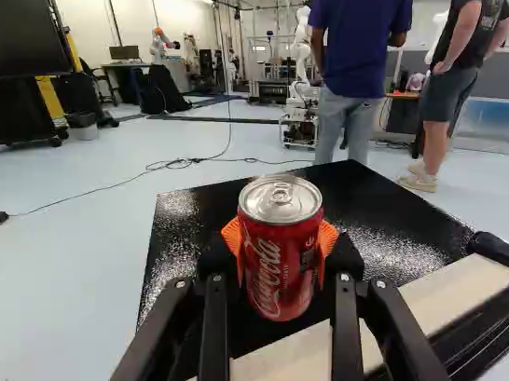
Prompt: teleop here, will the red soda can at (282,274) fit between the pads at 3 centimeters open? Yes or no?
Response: no

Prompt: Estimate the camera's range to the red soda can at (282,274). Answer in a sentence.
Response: The camera depth at the red soda can at (282,274) is 15.2 centimeters.

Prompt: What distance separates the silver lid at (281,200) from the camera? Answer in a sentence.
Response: In camera coordinates, the silver lid at (281,200) has a depth of 14.4 centimeters.

